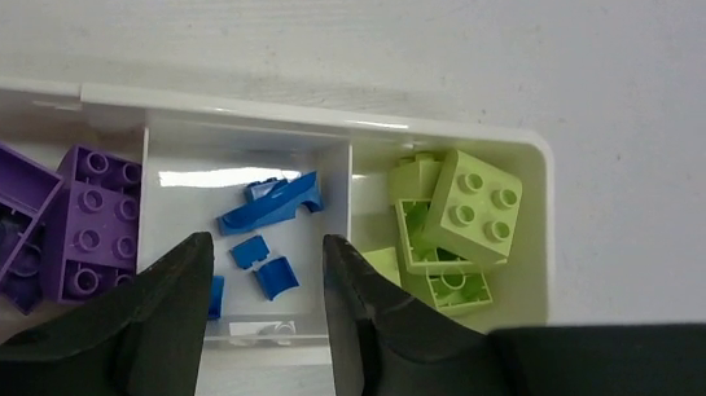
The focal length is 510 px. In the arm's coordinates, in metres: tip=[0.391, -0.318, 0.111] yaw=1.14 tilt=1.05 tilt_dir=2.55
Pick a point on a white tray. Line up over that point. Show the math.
White tray: pixel (254, 122)
Going straight down, the gripper lands at: (228, 250)
Offset right in the image ≈ 0.003 m
Offset up in the image ≈ 0.049 m
Image right, in the arm's axes = (cos(yaw), sin(yaw)) = (cos(1.14), sin(1.14)) = (0.418, 0.909)
Image up, in the arm's axes = (-sin(yaw), cos(yaw)) = (-0.909, 0.418)
Move = offset right × image right + offset up × image up = 0.003 × (0.418, 0.909) + 0.049 × (-0.909, 0.418) = (-0.043, 0.023) m
New position = tip + move = (0.391, -0.318) + (-0.043, 0.023) = (0.348, -0.295) m
Length of the move = √((-0.043)² + 0.023²) = 0.049 m
Lined up before moving (within 0.02 m)? 0.049 ≥ 0.02, so no
